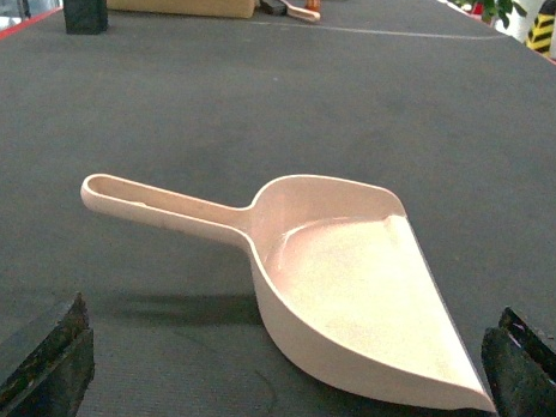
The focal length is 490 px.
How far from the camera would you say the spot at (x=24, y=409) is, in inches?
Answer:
2.9
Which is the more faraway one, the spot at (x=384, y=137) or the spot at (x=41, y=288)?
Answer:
spot at (x=384, y=137)
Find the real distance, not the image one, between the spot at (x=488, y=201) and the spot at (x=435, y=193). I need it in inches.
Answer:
2.2
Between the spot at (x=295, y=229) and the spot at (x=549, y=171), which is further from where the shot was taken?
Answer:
spot at (x=549, y=171)
